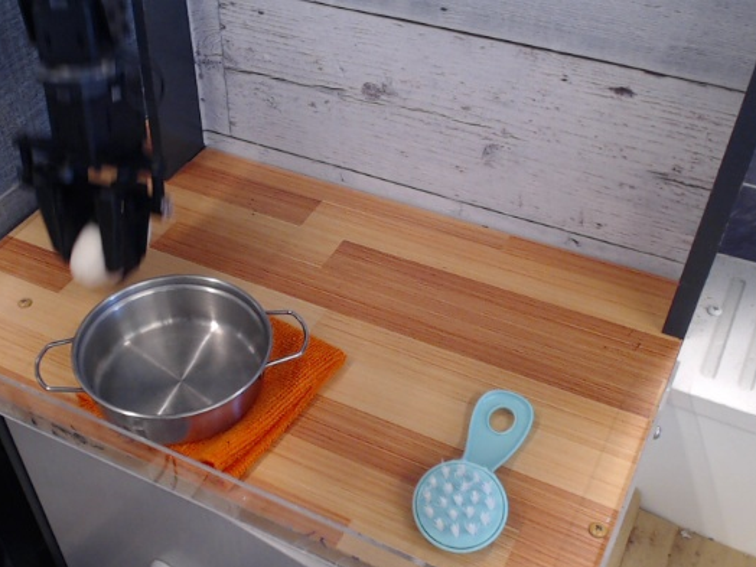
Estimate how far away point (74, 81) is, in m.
0.43
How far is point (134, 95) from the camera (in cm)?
46.6
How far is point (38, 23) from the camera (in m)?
0.42
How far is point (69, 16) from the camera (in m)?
0.42
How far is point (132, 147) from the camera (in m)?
0.47
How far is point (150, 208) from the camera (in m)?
0.46
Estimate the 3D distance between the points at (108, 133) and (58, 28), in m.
0.06
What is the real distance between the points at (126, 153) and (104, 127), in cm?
1.7
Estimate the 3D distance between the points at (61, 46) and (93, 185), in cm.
7.4
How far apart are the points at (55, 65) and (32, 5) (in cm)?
2.9
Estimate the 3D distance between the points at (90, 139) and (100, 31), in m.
0.05
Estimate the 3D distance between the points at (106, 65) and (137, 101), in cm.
3.5
